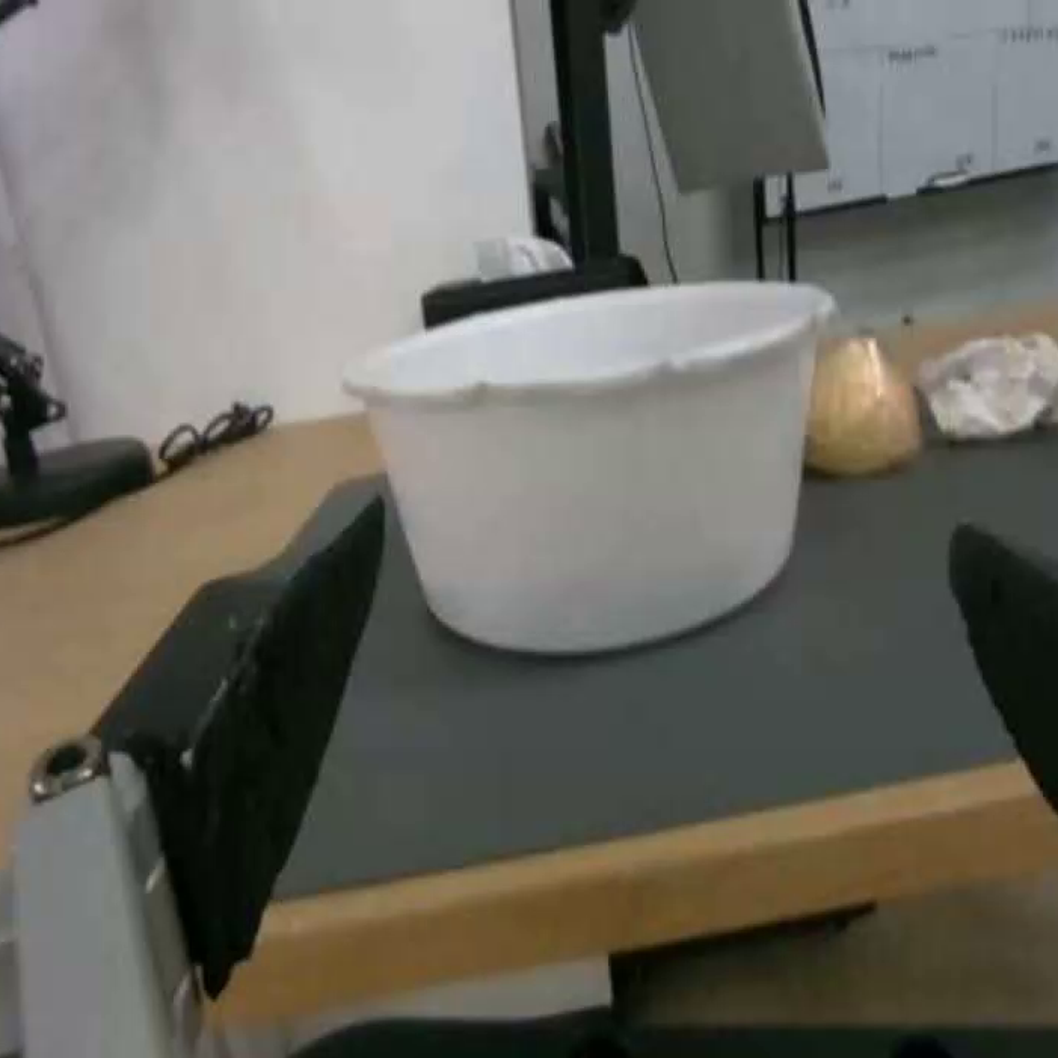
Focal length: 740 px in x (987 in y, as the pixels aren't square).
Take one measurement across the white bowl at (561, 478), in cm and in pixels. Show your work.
True size ≈ 17.5 cm
Edges: (398, 506), (803, 437)
Size in pixels = √((803 − 398)² + (506 − 437)²) = 411 px
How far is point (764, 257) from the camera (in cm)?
290.4
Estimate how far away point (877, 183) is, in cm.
281.0
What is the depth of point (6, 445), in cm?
63.1
